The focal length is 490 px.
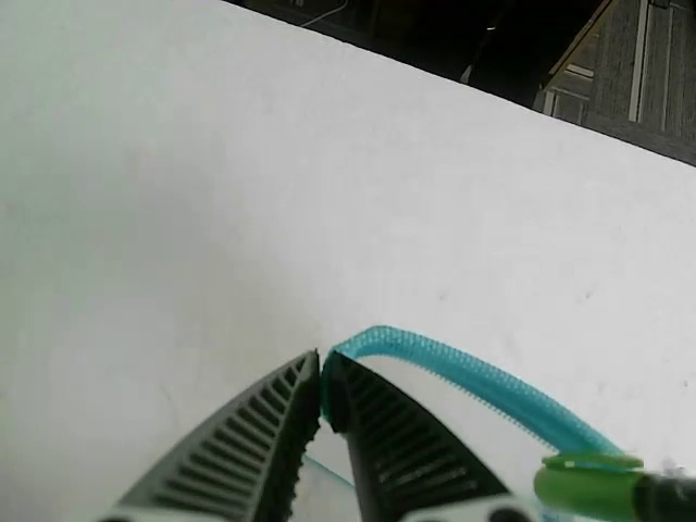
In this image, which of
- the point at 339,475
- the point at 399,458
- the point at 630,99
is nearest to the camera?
the point at 399,458

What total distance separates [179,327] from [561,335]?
23.9 cm

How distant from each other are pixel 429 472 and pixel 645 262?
321 mm

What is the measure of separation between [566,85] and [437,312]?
1216mm

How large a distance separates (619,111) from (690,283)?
113.5cm

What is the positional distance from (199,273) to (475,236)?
182 mm

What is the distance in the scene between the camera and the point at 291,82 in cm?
35.3

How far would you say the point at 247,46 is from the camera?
35.8 cm

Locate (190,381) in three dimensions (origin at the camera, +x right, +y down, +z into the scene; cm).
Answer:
(-9.1, 7.0, 28.6)

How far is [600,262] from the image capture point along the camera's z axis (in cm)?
33.6

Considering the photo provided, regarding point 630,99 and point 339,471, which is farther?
point 630,99

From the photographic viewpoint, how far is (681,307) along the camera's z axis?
332 millimetres

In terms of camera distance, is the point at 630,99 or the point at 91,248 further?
the point at 630,99

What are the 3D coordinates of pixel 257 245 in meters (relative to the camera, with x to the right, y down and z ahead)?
(-0.058, -0.010, 0.315)

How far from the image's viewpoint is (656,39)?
138.0 centimetres

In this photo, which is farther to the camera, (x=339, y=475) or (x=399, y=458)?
(x=339, y=475)

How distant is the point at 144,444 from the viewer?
274mm

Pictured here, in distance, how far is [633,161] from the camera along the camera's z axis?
0.36 m

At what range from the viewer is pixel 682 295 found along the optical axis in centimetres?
33.5

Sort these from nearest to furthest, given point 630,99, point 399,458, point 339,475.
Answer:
1. point 399,458
2. point 339,475
3. point 630,99

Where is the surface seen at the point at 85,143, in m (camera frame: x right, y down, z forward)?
(-0.172, -0.078, 0.324)

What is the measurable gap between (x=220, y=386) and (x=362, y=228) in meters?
0.13

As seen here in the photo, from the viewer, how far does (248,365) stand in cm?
29.2
